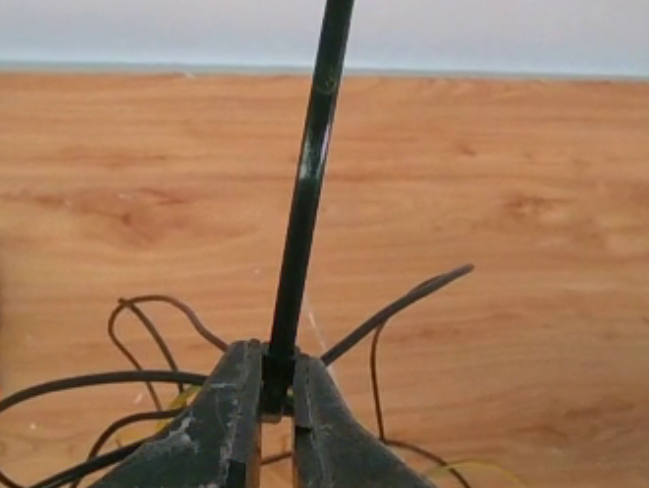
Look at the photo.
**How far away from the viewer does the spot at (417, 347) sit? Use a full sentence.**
The depth of the spot at (417, 347) is 0.532 metres.

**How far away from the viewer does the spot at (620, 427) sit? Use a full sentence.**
The depth of the spot at (620, 427) is 0.526 metres.

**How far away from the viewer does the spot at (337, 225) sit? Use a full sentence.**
The depth of the spot at (337, 225) is 0.583 metres.

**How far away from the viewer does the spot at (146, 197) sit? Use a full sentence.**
The depth of the spot at (146, 197) is 0.562 metres.

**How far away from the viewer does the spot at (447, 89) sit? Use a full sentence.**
The depth of the spot at (447, 89) is 0.702 metres.

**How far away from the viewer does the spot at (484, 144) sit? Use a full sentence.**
The depth of the spot at (484, 144) is 0.668 metres.

